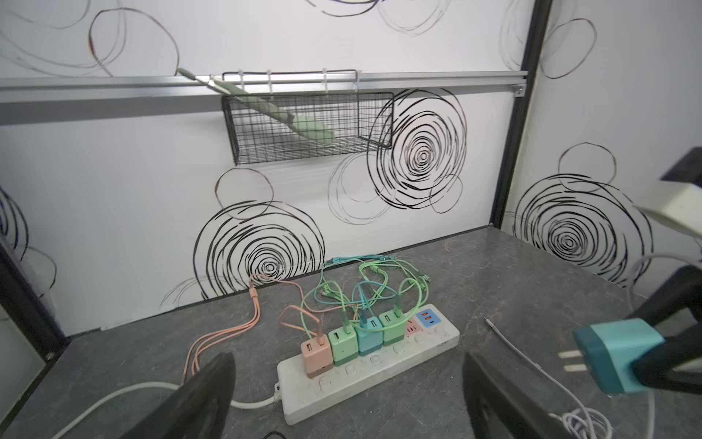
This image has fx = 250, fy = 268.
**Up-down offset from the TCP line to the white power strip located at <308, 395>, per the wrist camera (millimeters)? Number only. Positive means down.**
265

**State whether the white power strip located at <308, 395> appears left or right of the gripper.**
left

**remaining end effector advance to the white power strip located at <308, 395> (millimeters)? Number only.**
143

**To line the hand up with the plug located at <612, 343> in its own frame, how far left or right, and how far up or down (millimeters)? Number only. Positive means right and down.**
(195, 66)

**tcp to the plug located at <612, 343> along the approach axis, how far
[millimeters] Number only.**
60

